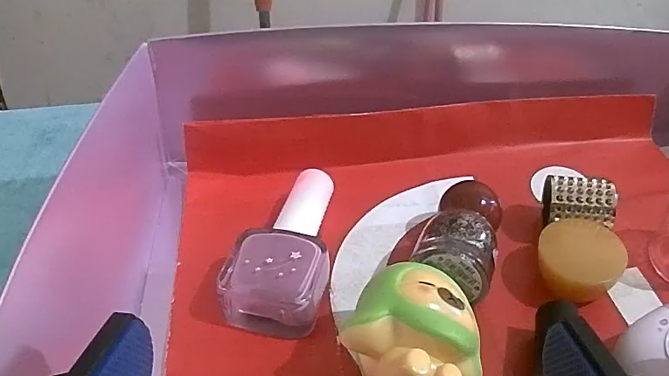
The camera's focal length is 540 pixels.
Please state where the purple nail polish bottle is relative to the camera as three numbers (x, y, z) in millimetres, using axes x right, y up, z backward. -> (-24, -37, -182)
